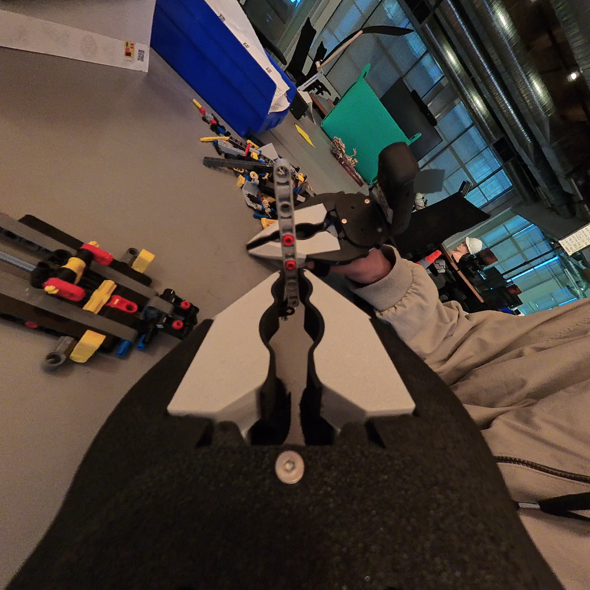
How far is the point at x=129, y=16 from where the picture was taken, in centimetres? 27.9
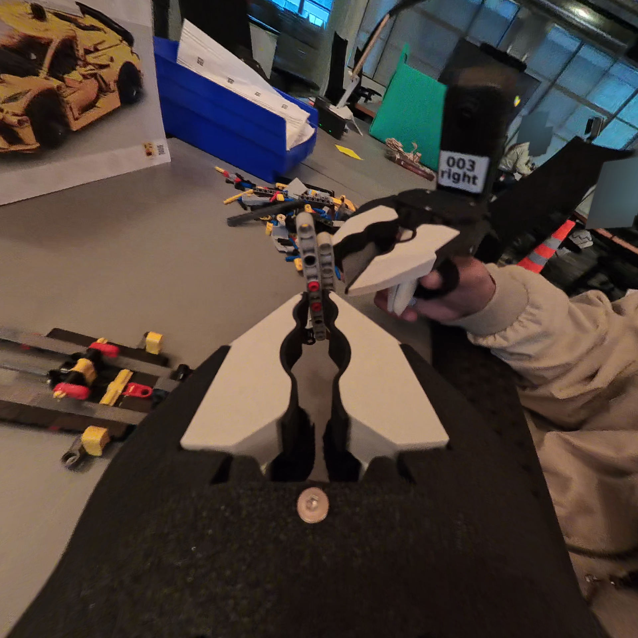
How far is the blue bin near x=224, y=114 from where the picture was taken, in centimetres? 41.4
